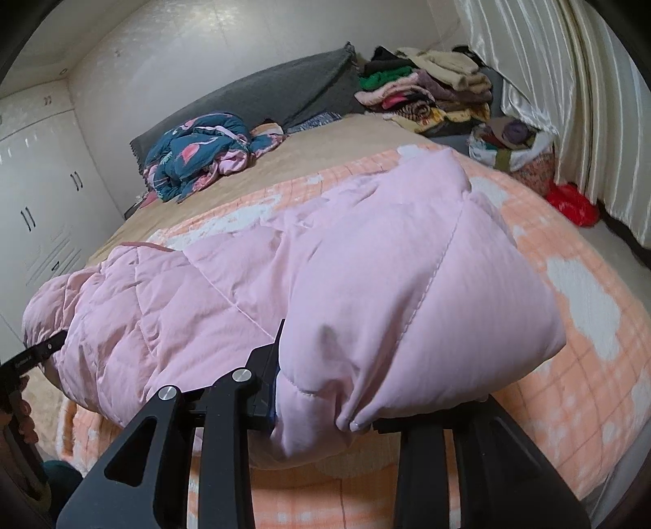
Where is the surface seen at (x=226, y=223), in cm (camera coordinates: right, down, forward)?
(-24.1, -11.0, 58.3)

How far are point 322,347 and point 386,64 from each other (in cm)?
187.7

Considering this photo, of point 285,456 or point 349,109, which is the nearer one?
point 285,456

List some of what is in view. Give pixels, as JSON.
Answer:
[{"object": "red bag", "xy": [570, 203]}, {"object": "curtain", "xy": [589, 101]}]

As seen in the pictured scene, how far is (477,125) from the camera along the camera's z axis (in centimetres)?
123.4

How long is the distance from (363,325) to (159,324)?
0.156 meters

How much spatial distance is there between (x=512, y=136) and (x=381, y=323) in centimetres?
151.0

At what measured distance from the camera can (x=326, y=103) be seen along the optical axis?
1.663 meters

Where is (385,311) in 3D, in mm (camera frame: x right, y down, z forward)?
(16, 11, 61)

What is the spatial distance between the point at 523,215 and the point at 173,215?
1.144 meters

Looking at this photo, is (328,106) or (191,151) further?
(328,106)

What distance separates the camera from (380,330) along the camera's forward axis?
0.197ft

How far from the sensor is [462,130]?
126.4 cm

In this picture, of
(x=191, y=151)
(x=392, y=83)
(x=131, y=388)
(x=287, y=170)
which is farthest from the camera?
(x=392, y=83)

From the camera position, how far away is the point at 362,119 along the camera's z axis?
4.524 ft

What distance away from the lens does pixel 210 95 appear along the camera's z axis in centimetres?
161.8

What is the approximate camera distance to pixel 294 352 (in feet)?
0.226

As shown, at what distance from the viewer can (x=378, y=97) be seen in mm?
1296
